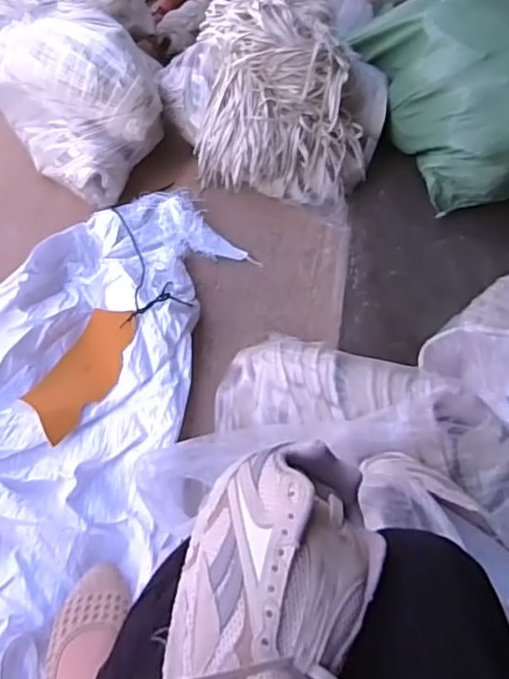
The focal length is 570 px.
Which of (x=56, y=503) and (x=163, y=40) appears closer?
(x=56, y=503)

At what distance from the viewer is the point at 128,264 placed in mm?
1099

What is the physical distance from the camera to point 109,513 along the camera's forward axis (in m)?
0.883

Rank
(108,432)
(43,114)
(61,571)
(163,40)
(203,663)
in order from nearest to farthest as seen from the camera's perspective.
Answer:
(203,663) < (61,571) < (108,432) < (43,114) < (163,40)

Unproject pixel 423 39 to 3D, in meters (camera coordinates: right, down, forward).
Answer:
(0.402, -0.712, 1.255)

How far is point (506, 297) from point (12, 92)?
1.155 metres

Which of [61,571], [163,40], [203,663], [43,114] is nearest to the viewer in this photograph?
[203,663]

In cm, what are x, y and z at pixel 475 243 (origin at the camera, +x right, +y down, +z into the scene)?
(50.3, -23.8, 135.4)

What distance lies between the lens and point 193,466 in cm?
78.3

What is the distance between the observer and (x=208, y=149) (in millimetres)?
1241

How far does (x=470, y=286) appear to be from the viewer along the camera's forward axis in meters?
1.273

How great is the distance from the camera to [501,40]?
118.9cm

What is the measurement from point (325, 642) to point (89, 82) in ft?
3.607

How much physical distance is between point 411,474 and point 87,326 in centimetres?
58.0

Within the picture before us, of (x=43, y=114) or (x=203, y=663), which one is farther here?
(x=43, y=114)

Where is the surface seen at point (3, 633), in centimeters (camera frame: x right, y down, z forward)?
(-30.8, 33.3, 77.9)

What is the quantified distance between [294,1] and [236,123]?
880 mm

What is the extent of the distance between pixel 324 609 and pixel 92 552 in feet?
1.628

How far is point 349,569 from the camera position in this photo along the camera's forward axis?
46.9 cm

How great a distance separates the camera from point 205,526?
1.632ft

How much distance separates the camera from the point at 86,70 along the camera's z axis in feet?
3.698

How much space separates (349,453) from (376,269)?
1.688ft

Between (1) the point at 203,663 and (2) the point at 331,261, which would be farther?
(2) the point at 331,261
